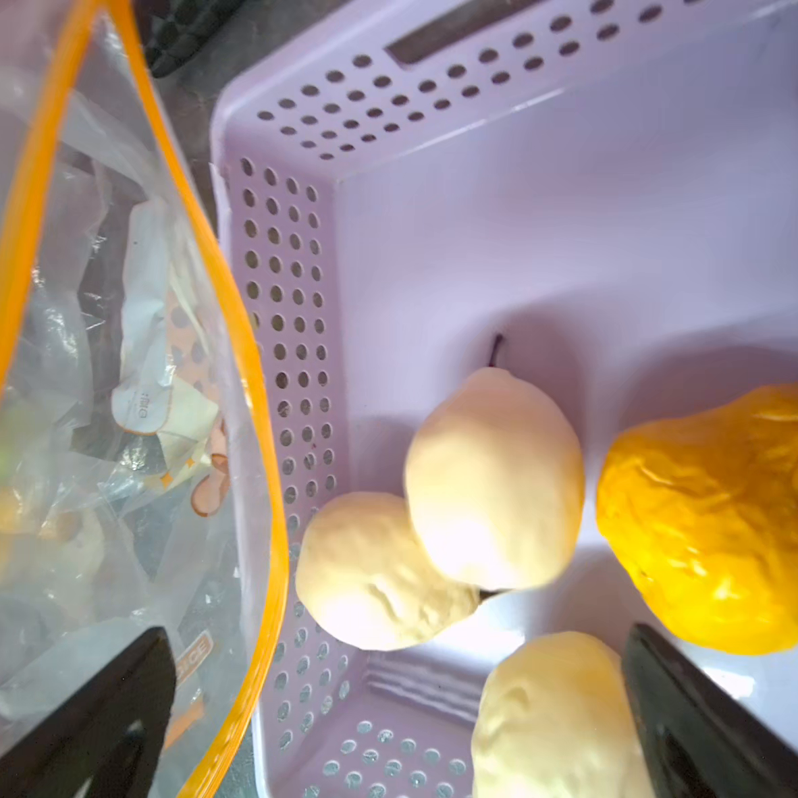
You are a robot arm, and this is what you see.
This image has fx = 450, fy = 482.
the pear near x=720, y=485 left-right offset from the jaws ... Right: 10.7 centimeters
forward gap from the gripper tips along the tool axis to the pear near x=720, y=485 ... 6.1 centimeters
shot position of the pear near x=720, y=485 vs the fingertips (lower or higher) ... Higher
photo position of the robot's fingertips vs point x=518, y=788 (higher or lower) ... Higher
